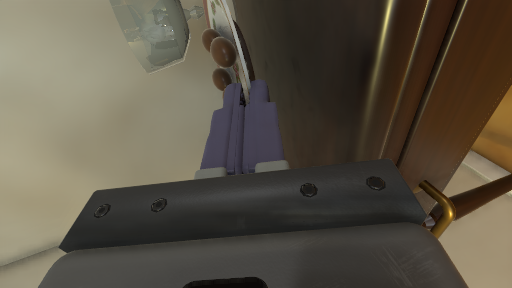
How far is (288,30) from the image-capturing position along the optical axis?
159mm

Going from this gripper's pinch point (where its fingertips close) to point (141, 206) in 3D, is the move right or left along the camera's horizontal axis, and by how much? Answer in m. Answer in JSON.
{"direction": "left", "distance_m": 0.029}

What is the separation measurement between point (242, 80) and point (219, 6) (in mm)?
54

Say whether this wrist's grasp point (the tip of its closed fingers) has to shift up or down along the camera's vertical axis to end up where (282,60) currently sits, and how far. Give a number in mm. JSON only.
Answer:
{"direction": "up", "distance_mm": 40}

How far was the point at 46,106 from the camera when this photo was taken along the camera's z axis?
0.418 metres

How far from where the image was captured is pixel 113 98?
1.470 feet

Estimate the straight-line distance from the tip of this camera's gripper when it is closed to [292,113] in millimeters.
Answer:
67

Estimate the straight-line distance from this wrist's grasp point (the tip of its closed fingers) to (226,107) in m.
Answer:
0.035

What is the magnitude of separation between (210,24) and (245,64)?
0.394ft

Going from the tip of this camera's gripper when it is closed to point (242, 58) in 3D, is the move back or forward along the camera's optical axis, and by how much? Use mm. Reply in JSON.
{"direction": "back", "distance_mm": 24}

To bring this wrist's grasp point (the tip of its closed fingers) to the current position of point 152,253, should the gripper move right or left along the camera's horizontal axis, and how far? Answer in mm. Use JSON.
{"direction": "left", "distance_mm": 20}

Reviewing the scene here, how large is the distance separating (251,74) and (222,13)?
0.052m

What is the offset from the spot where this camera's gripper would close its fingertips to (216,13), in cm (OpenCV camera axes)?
(-2.8, -7.9, 3.6)

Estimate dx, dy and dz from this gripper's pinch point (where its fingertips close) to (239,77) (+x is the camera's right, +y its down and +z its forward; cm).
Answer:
(-1.0, -2.8, 4.1)

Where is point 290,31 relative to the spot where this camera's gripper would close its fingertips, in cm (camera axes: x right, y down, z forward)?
(2.8, -4.9, 0.6)

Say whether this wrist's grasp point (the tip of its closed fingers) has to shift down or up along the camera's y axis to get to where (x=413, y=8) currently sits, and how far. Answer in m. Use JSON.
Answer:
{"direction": "up", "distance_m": 0.022}

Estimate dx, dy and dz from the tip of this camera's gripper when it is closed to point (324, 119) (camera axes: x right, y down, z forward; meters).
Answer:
(0.050, 0.013, 0.001)

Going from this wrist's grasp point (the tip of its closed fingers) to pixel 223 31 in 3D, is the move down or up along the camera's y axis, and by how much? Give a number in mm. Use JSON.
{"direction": "up", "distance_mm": 69}

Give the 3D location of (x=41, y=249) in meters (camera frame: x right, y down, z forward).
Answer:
(-0.586, 0.288, 0.615)

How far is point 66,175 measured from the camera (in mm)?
512
